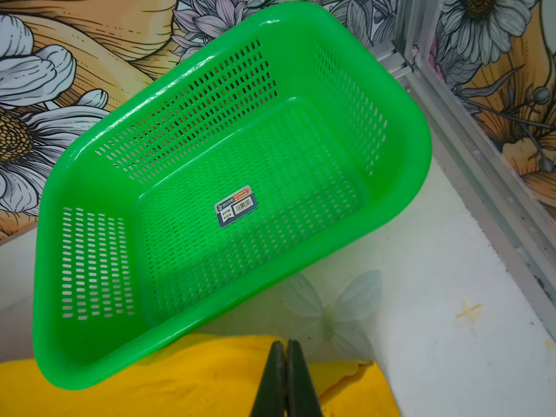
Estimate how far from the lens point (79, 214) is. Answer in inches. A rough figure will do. about 12 in
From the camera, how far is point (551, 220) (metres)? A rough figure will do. about 0.24 m
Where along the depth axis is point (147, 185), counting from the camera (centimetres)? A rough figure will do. about 36 cm
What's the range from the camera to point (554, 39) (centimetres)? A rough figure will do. about 19 cm
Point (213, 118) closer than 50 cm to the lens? yep
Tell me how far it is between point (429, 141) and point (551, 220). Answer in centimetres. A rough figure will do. about 21 cm
